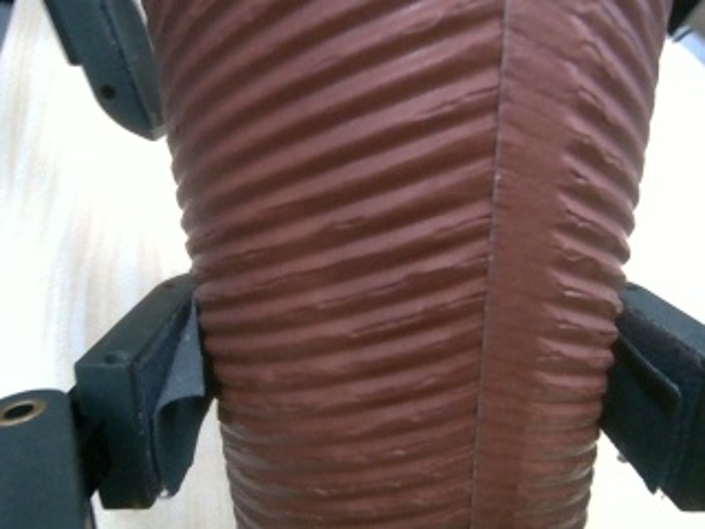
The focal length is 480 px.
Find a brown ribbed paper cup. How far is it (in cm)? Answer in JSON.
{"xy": [408, 137], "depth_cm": 5.0}
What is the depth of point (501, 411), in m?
0.061
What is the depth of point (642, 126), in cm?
6.2
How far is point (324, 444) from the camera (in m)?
0.062
